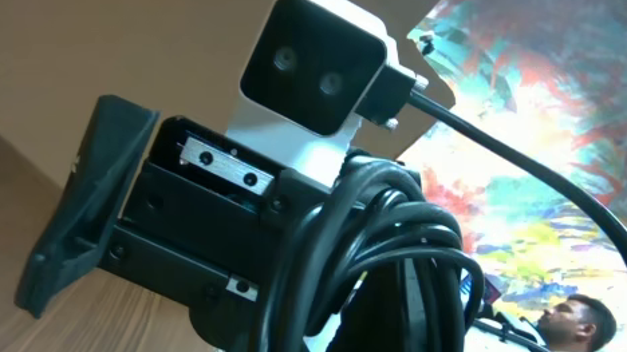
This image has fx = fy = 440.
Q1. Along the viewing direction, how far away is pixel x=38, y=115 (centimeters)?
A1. Its depth is about 77.7 centimeters.

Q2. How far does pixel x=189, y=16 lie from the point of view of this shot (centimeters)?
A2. The camera is 76.1 centimeters from pixel x=189, y=16.

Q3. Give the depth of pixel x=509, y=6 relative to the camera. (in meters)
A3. About 2.399 meters from the camera.

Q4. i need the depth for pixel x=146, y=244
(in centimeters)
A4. It's 16.7 centimeters away.

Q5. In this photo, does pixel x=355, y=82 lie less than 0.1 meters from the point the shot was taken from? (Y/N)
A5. N

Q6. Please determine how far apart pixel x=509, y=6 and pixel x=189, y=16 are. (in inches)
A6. It comes to 84.0 inches.

